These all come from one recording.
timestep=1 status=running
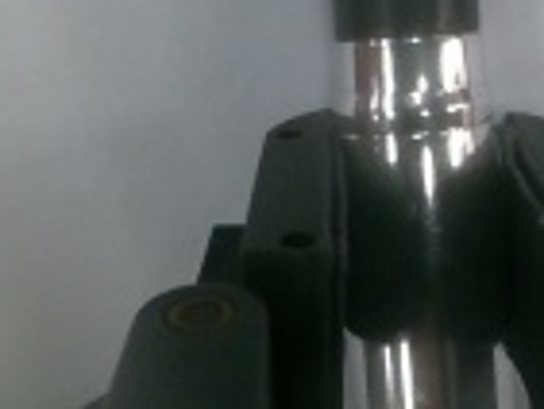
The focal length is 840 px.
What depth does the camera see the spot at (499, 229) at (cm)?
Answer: 8.1 cm
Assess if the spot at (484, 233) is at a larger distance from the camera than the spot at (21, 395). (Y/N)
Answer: N
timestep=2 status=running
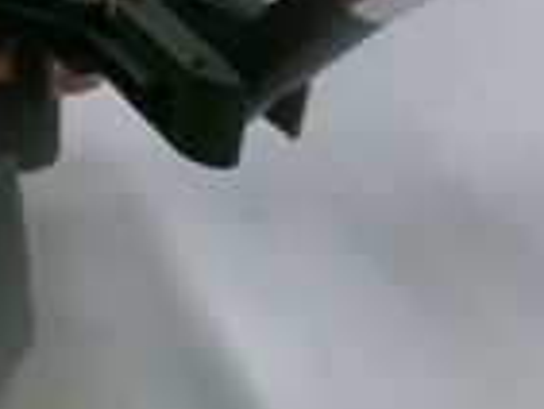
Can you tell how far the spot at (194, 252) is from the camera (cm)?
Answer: 31.9 cm
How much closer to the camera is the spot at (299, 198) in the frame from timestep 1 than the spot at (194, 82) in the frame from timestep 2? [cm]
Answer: 9.3 cm
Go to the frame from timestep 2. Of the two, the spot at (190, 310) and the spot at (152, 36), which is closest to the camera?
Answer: The spot at (152, 36)
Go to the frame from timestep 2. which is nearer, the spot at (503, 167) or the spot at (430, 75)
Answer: The spot at (503, 167)
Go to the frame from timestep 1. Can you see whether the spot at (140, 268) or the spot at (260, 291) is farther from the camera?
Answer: The spot at (140, 268)
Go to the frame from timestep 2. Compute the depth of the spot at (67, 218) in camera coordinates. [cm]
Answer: 35.4 cm
